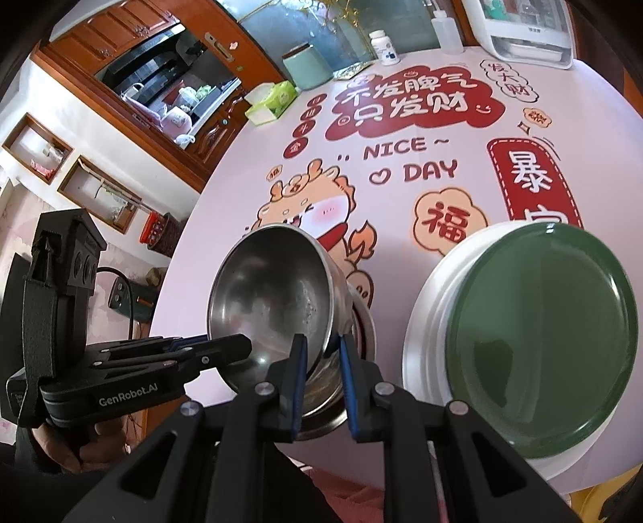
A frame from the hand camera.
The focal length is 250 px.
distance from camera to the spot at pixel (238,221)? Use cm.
Depth: 41.0 centimeters.

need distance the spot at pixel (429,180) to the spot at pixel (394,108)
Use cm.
Somewhere around 20.1 centimeters.

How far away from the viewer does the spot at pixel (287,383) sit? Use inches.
3.3 inches from the camera.

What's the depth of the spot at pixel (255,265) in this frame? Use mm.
Its depth is about 179 millimeters.

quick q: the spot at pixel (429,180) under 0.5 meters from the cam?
yep

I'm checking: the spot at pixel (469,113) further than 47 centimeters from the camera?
nope

